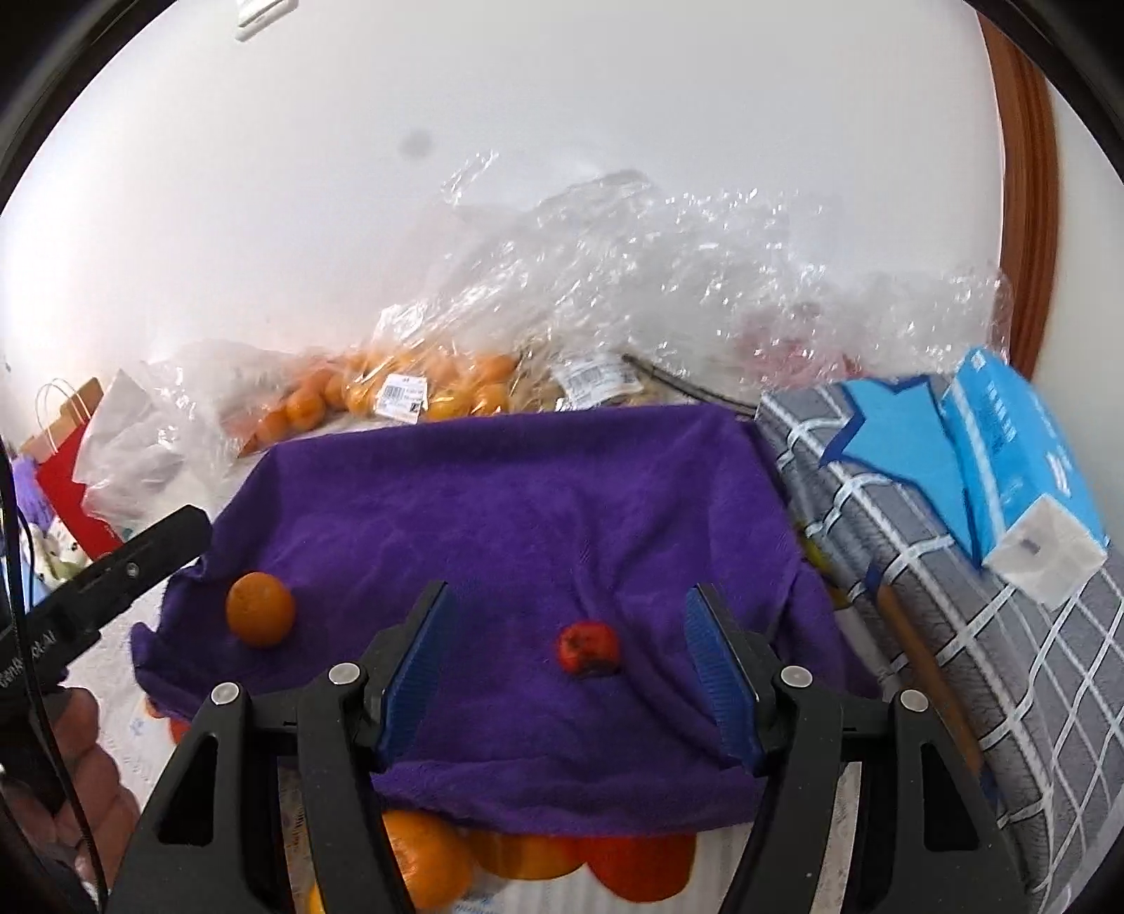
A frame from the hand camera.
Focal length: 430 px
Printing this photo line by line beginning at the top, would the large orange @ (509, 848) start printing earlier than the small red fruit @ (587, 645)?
No.
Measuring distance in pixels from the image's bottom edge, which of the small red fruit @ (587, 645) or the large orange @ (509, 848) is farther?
The small red fruit.
